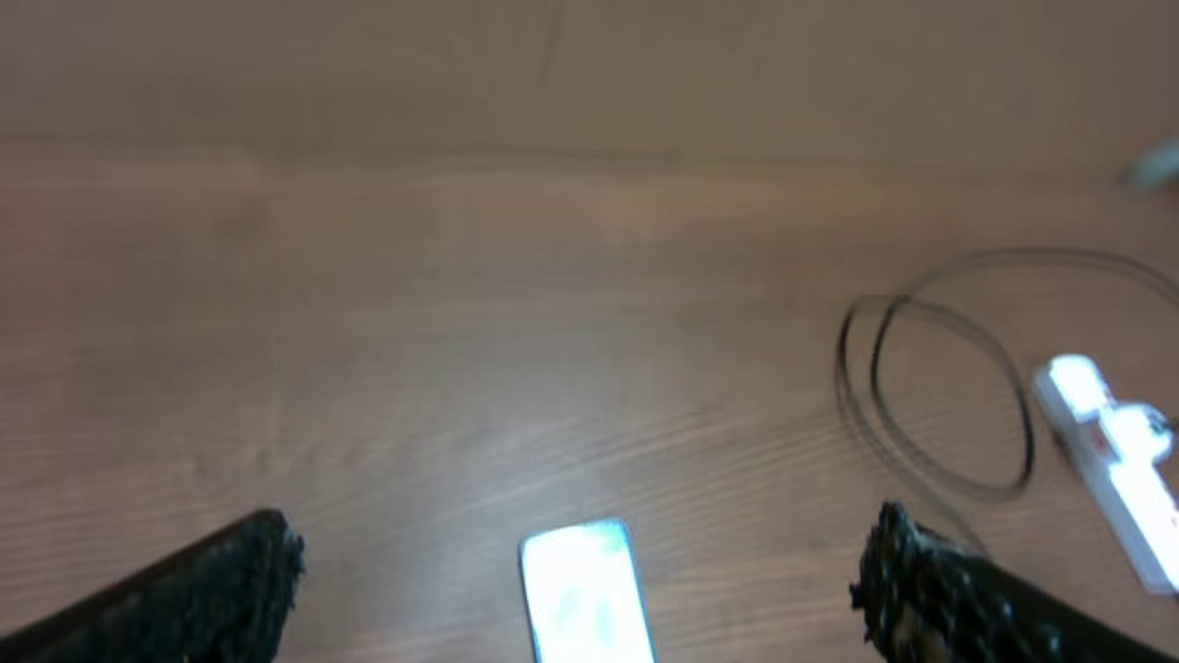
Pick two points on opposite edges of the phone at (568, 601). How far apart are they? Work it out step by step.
Physical size ≈ 7.6 cm
Endpoints: (527, 609), (639, 588)
Size in the image = √((639 - 527)² + (609 - 588)²) = 114 px
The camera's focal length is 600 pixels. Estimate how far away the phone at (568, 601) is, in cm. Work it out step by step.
Distance from the camera = focal length × physical size / size in the image = 600 × 7.6 / 114 = 40.0 cm
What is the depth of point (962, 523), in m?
0.500
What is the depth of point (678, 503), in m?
0.444
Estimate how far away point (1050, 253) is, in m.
0.691
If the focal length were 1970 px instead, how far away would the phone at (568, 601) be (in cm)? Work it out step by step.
Distance from the camera = focal length × physical size / size in the image = 1970 × 7.6 / 114 = 131.3 cm
